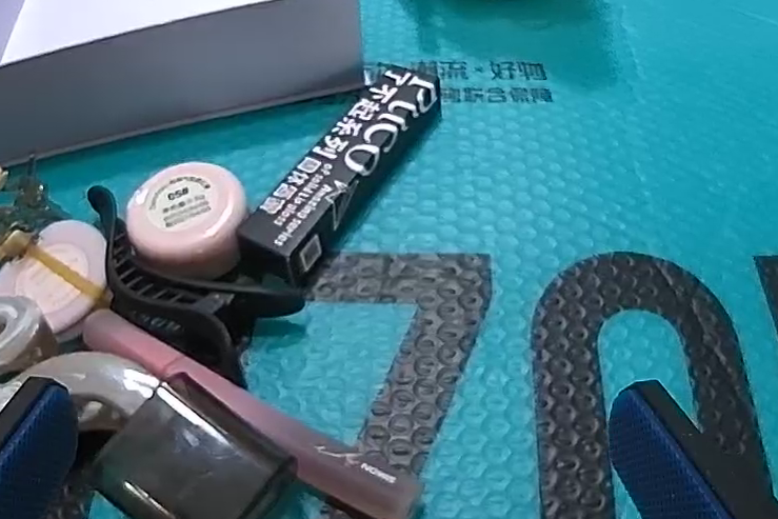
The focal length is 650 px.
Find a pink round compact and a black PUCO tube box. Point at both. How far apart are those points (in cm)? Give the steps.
Pink round compact: pixel (184, 217), depth ~ 23.8 cm
Black PUCO tube box: pixel (318, 198), depth ~ 24.2 cm
Offset in the image plane ~ 5.1 cm
Depth offset = 24.2 - 23.8 = 0.4 cm
Straight-line distance = sqrt(offset in the image plane**2 + depth offset**2) = sqrt(5.1**2 + 0.4**2) = 5.1 cm
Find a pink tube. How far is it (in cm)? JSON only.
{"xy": [383, 497], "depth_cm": 17.1}
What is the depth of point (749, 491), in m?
0.070
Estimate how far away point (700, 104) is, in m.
0.289
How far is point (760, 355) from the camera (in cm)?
19.8
